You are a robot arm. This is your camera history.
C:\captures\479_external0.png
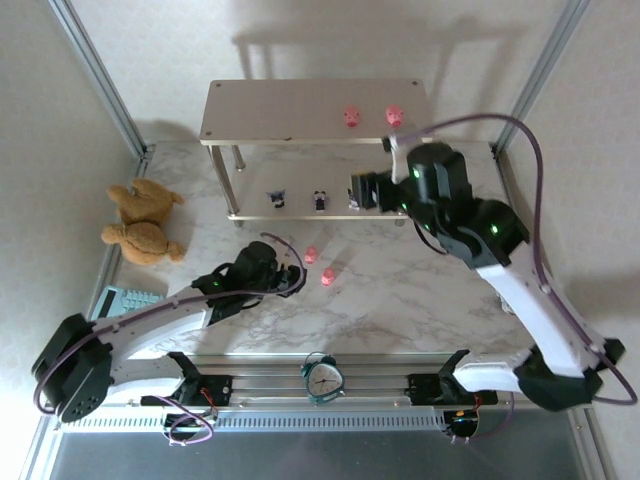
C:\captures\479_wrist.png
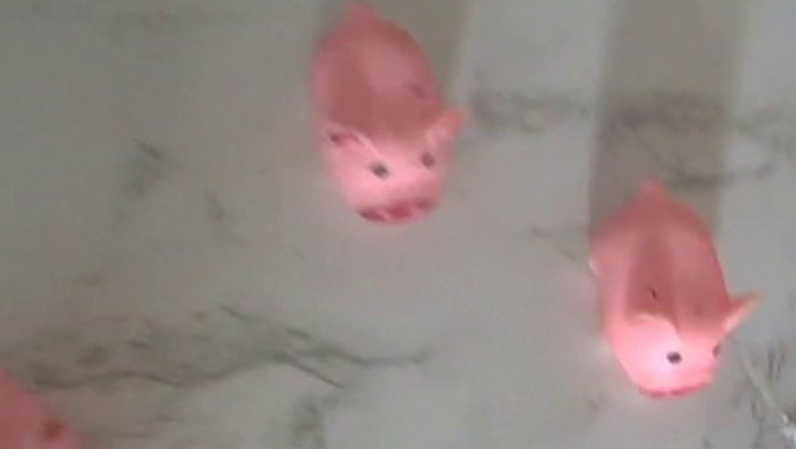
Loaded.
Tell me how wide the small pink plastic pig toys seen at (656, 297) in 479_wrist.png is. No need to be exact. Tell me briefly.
0.03 m, roughly.
